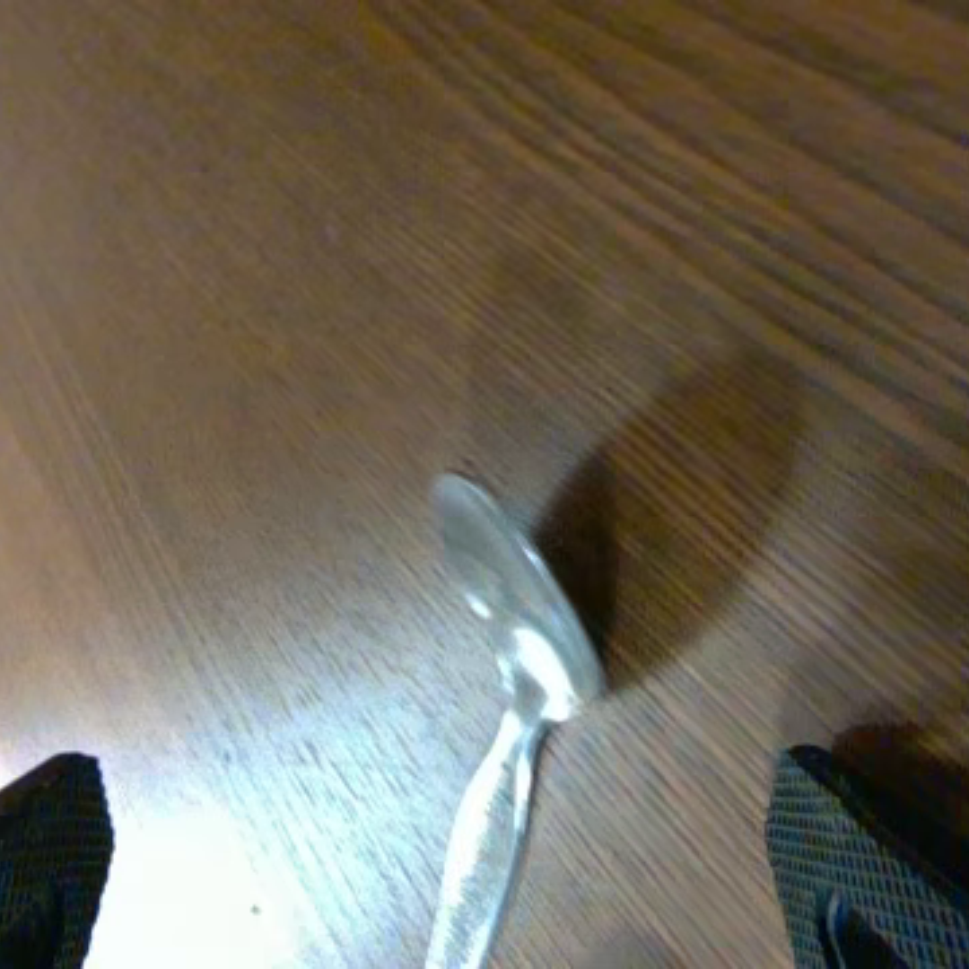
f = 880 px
Q: Need the left-right offset of the white utensil handle wrt the fingertips. In mm, please. Answer in JSON. Count left as positive.
A: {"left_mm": -7}
Q: Can you tell me the distance from the gripper's fingers to the metal spoon (mm)? Answer in JSON.
A: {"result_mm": 32}
Q: From the tips of the fingers, how far forward along the approach axis is the white utensil handle (mm)? Answer in JSON.
A: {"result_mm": 32}
Q: My hand camera: how far up or down to the white utensil handle from my aim (mm)? Answer in JSON. Use signs: + is up.
A: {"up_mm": -41}
